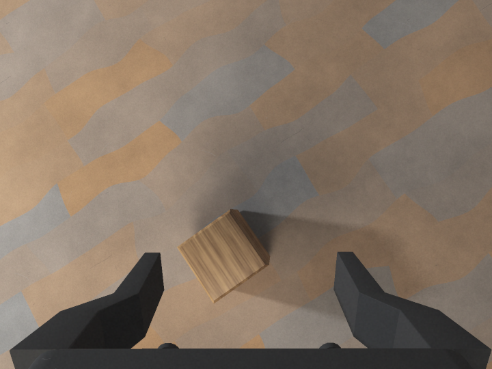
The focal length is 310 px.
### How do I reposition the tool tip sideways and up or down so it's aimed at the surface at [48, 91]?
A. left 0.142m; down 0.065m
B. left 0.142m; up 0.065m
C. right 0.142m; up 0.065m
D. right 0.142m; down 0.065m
B. left 0.142m; up 0.065m

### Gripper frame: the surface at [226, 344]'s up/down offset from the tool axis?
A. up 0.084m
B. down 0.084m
B. down 0.084m

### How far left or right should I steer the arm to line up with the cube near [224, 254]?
left 0.013m

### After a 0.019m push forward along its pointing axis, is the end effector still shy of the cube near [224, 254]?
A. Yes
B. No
A. Yes

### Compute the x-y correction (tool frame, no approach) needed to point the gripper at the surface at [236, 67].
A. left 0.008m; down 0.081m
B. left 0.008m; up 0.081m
B. left 0.008m; up 0.081m

